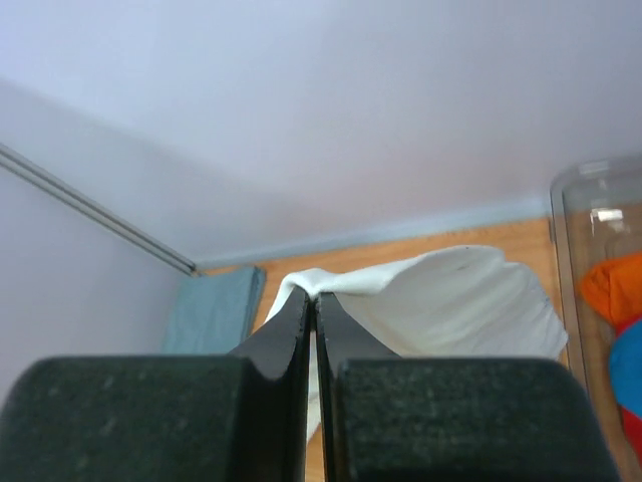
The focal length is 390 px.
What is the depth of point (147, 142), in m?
0.674
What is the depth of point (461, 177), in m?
0.626
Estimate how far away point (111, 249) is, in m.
0.933
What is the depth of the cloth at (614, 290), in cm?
50.0
